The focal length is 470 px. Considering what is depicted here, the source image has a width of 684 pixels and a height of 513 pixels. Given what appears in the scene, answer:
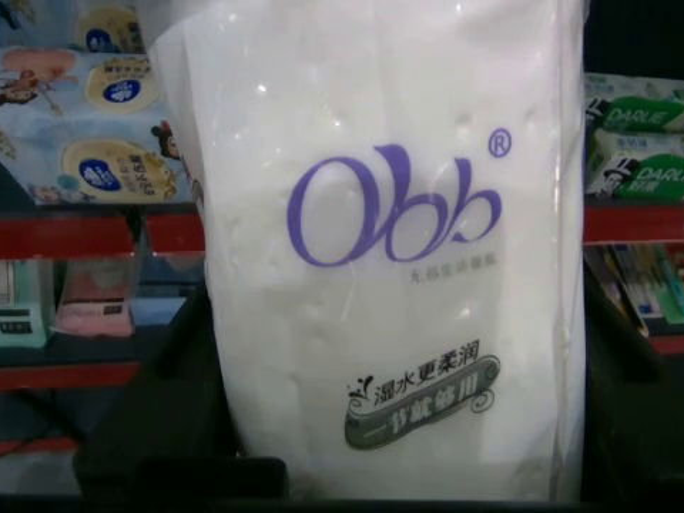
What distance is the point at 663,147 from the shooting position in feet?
1.290

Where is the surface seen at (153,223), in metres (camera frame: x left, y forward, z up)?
(0.158, 0.388, 0.027)

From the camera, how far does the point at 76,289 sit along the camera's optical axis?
2.441 feet

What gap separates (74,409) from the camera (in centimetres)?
104.1

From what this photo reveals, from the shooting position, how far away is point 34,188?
0.349 metres

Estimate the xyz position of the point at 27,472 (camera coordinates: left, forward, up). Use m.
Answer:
(0.699, 1.029, -0.480)

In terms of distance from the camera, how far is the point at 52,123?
0.995ft

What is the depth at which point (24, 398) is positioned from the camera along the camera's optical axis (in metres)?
1.039

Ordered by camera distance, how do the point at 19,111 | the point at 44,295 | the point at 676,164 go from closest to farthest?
the point at 19,111, the point at 676,164, the point at 44,295

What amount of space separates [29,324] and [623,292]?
3.241 feet

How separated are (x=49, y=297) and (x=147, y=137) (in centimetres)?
54.9

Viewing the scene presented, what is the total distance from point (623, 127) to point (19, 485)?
1.289 meters

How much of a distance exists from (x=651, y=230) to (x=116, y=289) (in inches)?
28.84

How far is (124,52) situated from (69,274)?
1.528 ft

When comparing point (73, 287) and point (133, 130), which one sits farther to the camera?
point (73, 287)

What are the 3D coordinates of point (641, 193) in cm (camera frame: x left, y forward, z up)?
(-27.5, 42.3, 5.8)

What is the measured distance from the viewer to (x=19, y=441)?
3.319ft

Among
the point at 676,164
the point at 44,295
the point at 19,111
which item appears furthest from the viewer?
the point at 44,295

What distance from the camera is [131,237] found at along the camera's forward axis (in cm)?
40.2

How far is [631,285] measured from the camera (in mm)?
828

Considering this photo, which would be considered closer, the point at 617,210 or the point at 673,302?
the point at 617,210

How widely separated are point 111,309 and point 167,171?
48.1 cm

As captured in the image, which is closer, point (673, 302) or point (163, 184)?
point (163, 184)
